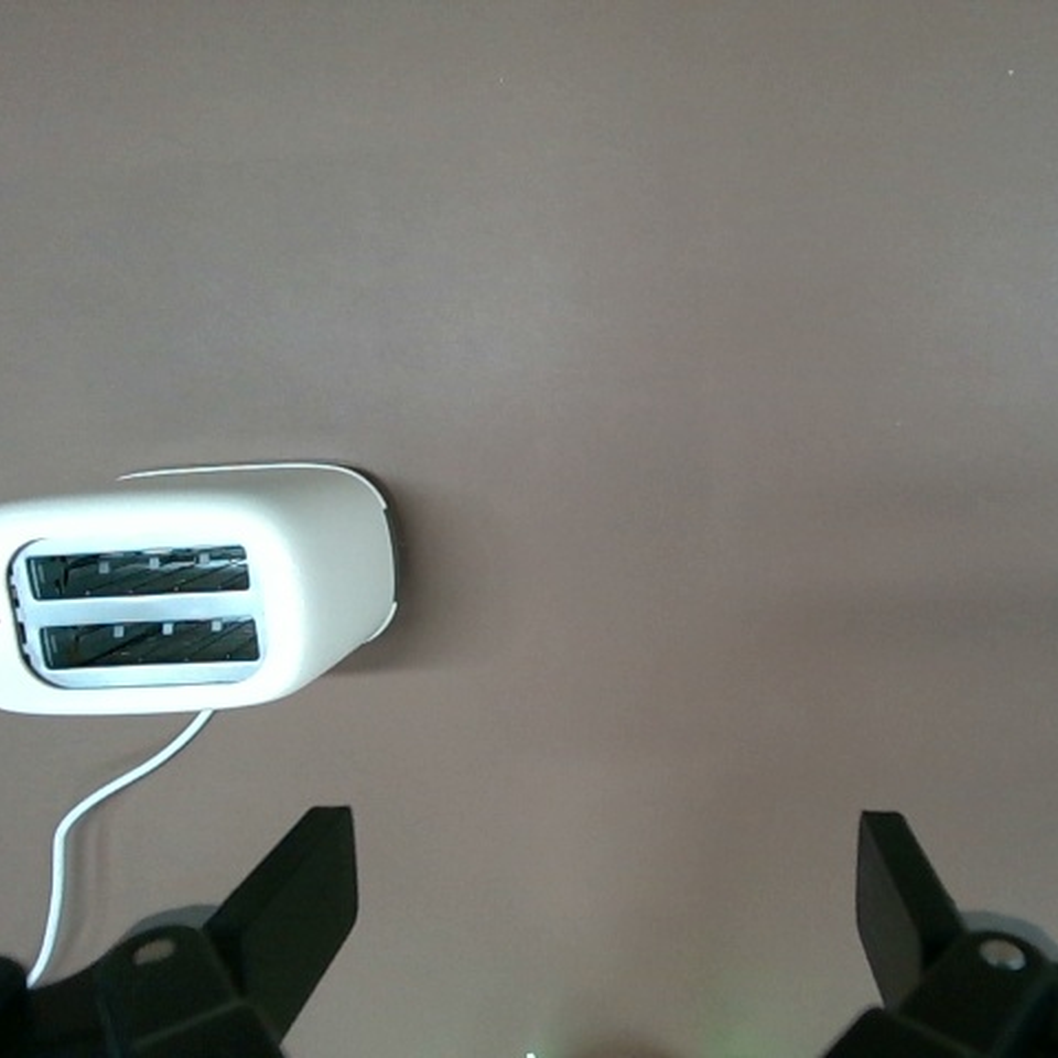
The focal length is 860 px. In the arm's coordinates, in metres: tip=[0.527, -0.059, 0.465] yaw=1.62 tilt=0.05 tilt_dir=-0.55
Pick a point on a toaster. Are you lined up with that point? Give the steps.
Toaster: pixel (166, 613)
Spot straight below the gripper: (663, 540)
Gap right in the image ~ -0.294 m
Gap up in the image ~ -0.023 m
Image right, in the arm's axes = (cos(yaw), sin(yaw)) = (cos(1.62), sin(1.62)) = (-0.049, 0.999)
Image up, in the arm's axes = (-sin(yaw), cos(yaw)) = (-0.999, -0.049)
Move = gap right * image right + gap up * image up = -0.294 * (-0.049, 0.999) + (-0.023) * (-0.999, -0.049) = (0.037, -0.293) m
Target = tip + move = (0.527, -0.059) + (0.037, -0.293) = (0.564, -0.352) m
Distance to move = sqrt(0.037**2 + (-0.293)**2) = 0.295 m
Lined up (within 0.02 m)? 0.295 >= 0.02, so no
